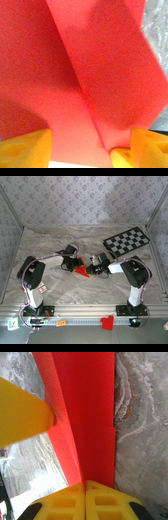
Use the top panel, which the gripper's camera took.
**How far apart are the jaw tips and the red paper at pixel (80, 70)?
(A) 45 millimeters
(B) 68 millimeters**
(A)

